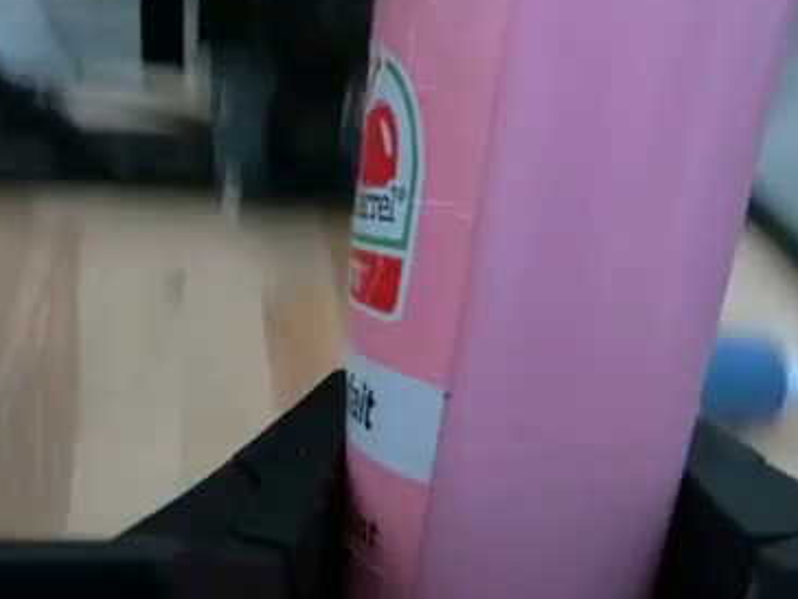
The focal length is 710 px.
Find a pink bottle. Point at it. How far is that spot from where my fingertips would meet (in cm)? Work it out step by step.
Where the fingertips would meet: at (470, 399), depth: about 10.9 cm
Pink bottle: at (588, 1), depth: about 5.9 cm
Ahead = object depth - fingertip depth = 5.9 - 10.9 = -5.0 cm
Right of the fingertips: about 0.5 cm
Down from the fingertips: about -4.1 cm
Straight-line distance = sqrt(ahead^2 + right^2 + down^2) = sqrt((-5.0)^2 + 0.5^2 + (-4.1)^2) = 6.5 cm
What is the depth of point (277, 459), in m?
0.074
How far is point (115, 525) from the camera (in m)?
0.286
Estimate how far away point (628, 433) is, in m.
0.067
